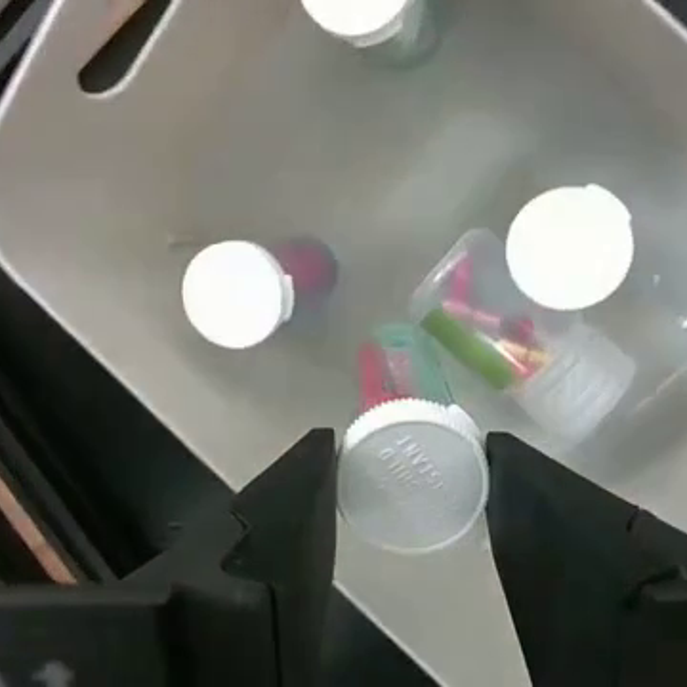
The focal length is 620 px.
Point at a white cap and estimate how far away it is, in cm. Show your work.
Location: (569, 250)
Endpoints: (506, 248), (632, 248)
Span in the image = 632 - 506 = 126 px
True span ≈ 2.7 cm
Distance = focal length · true span / span in the image = 620 · 2.7 / 126 = 13.3 cm
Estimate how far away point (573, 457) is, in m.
0.21
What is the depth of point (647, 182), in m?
0.18
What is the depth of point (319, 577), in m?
0.09
